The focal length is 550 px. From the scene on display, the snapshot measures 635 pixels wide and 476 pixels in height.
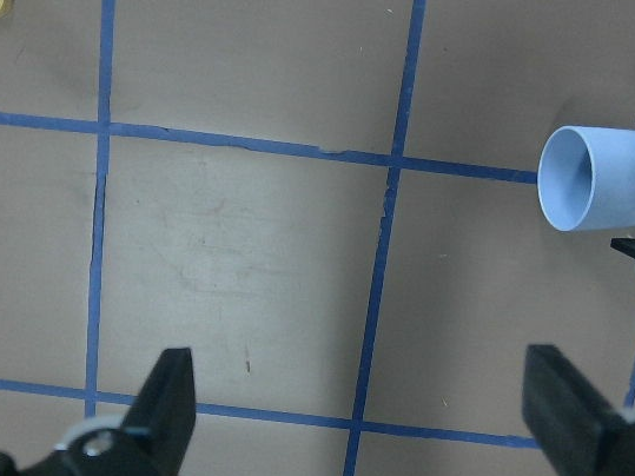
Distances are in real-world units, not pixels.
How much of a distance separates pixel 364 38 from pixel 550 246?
0.231 metres

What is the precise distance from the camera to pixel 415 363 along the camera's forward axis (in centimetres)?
48.6

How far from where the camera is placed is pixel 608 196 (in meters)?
0.376

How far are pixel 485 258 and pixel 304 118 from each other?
19.1 centimetres

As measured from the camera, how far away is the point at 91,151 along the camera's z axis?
448 mm

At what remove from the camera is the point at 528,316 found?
1.561 feet

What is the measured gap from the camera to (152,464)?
0.096 meters

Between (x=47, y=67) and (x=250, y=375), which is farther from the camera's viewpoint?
(x=250, y=375)

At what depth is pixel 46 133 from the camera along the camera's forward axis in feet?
1.459

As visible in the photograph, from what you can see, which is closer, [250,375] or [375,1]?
[375,1]

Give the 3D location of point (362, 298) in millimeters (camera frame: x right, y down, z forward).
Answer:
(38, 52, 473)

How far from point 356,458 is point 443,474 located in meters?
0.082

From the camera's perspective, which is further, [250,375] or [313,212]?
[250,375]

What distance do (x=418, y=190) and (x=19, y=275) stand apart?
34.6cm

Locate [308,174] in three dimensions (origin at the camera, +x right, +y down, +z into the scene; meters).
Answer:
(-0.008, -0.052, 0.451)

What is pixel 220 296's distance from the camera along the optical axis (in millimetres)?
474

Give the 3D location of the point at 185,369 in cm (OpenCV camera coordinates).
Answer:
(-3.3, 3.2, 13.7)

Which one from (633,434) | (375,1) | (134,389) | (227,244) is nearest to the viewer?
(633,434)

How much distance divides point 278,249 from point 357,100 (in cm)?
13.8

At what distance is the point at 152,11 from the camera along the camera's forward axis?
424mm

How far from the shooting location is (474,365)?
48.6 centimetres

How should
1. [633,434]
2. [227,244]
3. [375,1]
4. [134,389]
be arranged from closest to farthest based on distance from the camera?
[633,434]
[375,1]
[227,244]
[134,389]

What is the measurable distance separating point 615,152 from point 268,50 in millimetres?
265
